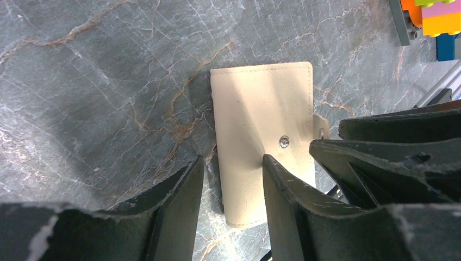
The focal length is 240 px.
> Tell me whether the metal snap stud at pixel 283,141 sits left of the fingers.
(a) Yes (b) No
b
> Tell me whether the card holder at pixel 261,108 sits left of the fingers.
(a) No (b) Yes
a
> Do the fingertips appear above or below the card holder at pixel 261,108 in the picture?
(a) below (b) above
a
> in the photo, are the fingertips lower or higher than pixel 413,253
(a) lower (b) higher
b
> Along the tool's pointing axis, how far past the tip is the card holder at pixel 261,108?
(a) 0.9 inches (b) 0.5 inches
a
